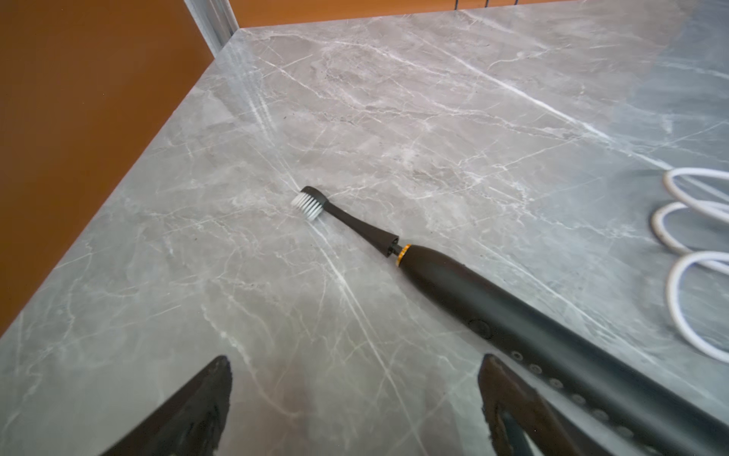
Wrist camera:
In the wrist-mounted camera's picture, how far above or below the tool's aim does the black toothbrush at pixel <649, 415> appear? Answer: down: 1.0 cm
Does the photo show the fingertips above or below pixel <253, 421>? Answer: above
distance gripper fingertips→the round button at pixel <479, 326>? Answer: about 5.9 cm
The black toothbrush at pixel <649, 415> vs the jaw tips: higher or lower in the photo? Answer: lower
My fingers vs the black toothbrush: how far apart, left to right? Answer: right: 10.4 cm
